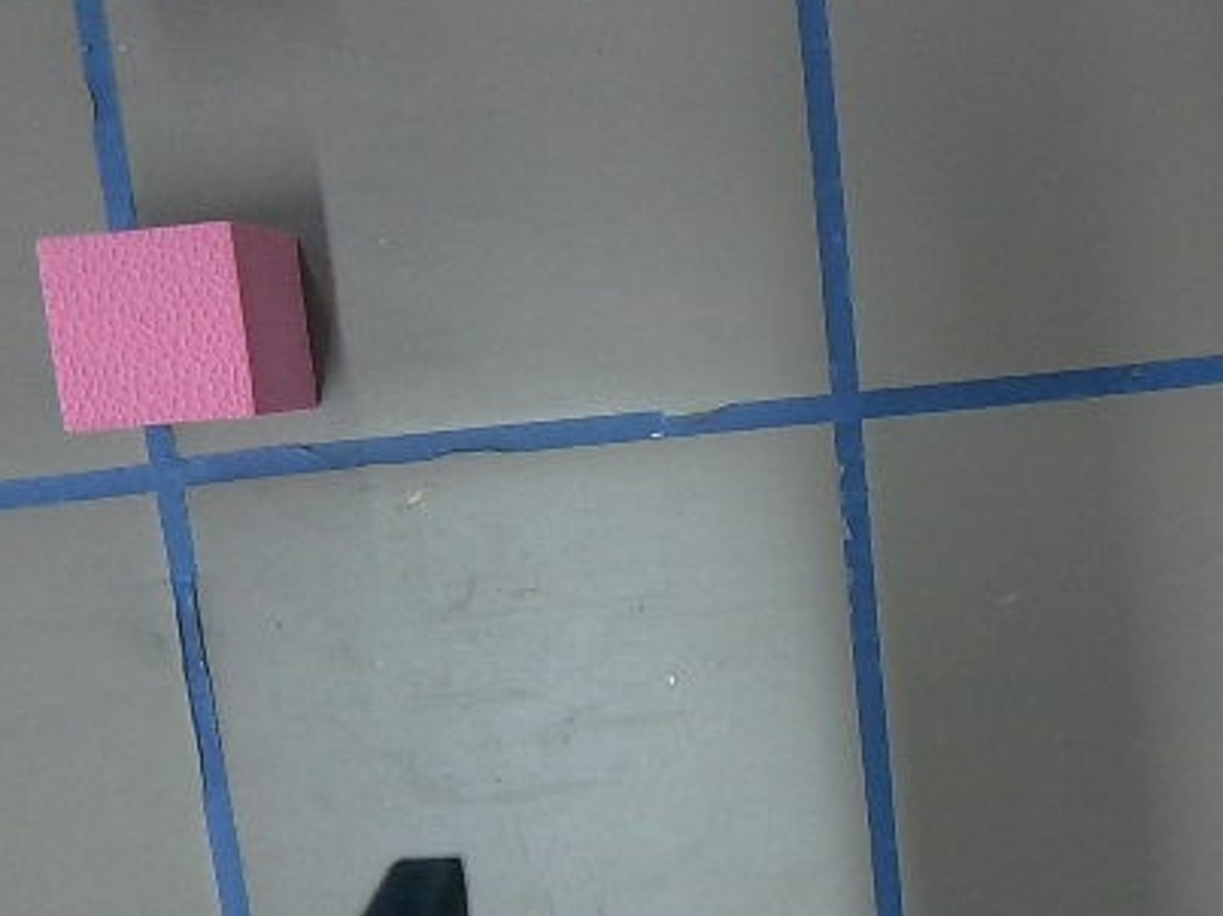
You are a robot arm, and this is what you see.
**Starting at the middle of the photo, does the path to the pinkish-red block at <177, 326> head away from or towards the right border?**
away from

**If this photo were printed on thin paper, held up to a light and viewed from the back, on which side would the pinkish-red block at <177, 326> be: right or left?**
right

